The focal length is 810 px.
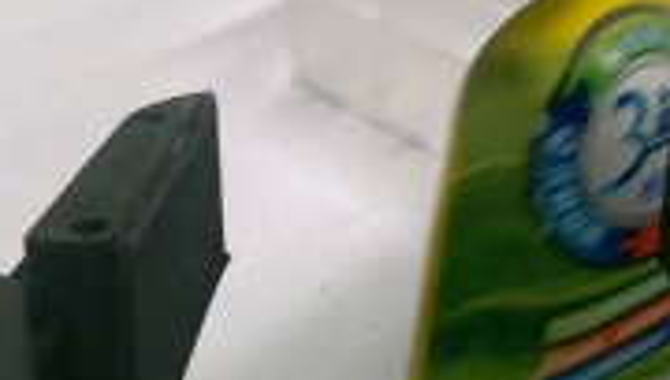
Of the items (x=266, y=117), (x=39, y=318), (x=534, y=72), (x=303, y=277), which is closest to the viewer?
(x=39, y=318)

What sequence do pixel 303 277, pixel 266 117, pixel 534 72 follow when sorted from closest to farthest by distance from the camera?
1. pixel 534 72
2. pixel 303 277
3. pixel 266 117

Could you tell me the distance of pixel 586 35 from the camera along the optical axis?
0.11 meters

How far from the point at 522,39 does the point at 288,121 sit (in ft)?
0.80

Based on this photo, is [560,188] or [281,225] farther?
[281,225]

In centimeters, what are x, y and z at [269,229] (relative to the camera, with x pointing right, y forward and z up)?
(-2.3, 29.9, -1.4)

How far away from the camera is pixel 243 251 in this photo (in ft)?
0.95

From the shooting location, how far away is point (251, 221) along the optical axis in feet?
0.99

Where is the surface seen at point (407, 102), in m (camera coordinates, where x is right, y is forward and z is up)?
(0.030, 0.326, 0.036)

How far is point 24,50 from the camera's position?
0.38m

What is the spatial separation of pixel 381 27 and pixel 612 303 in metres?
0.20

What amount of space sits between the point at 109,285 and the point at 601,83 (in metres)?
0.08

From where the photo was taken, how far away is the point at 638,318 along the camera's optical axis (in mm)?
138

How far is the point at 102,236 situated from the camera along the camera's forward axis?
0.234 feet

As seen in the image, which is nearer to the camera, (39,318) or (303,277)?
(39,318)

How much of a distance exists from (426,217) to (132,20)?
0.643 feet

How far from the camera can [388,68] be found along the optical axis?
1.050 ft

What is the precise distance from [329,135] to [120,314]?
27.2 centimetres

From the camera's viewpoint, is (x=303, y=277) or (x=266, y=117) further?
(x=266, y=117)

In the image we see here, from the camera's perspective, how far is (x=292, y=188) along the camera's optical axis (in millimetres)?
317

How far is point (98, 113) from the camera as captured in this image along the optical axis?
0.35 m

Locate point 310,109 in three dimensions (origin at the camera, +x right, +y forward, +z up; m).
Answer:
(-0.010, 0.356, 0.036)

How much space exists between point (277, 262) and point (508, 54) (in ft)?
0.61
